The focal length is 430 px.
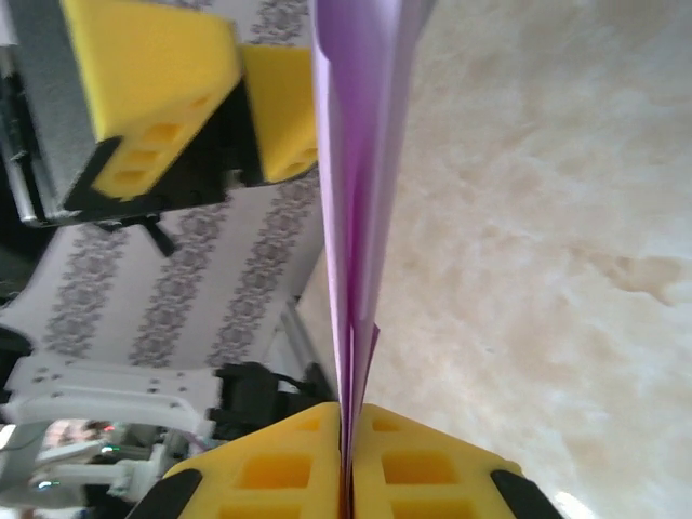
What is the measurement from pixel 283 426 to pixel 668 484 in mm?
241

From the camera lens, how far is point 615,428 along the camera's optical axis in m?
0.25

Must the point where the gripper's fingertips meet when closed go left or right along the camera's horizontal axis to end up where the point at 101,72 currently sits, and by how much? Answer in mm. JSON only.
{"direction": "left", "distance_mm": 57}

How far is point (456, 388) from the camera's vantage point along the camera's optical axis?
36.8cm

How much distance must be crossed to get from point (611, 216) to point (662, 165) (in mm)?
42

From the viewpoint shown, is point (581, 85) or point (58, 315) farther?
point (58, 315)

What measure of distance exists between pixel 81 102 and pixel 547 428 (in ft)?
1.01

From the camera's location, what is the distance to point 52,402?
0.40m

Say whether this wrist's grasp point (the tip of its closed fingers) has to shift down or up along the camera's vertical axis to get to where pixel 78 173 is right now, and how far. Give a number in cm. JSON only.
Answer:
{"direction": "up", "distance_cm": 5.9}

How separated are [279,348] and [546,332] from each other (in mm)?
555

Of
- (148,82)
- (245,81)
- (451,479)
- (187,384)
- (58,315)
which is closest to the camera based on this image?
(451,479)

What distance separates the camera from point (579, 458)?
0.26 metres

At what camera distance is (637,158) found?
288 millimetres

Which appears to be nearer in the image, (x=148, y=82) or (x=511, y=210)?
(x=148, y=82)

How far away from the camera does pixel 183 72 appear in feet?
0.33

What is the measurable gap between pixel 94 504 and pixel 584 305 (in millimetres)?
1518

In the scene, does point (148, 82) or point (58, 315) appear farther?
point (58, 315)

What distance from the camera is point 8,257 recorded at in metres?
0.23

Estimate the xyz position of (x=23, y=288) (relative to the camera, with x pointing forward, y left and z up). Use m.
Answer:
(0.254, 0.195, -0.014)

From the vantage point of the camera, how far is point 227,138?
0.635 ft

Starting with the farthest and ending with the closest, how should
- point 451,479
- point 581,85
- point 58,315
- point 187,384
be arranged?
point 58,315 → point 187,384 → point 581,85 → point 451,479

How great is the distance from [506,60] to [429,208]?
0.580 feet

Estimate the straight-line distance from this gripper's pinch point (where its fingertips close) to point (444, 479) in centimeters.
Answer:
2.9

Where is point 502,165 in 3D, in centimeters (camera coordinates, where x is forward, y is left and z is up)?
(40.7, -15.0, 9.4)

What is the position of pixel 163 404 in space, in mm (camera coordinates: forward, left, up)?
(438, 189, -146)

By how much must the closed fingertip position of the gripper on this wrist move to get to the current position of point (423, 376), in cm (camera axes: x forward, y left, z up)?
(31.8, -7.4, -7.4)

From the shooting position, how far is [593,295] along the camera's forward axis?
285mm
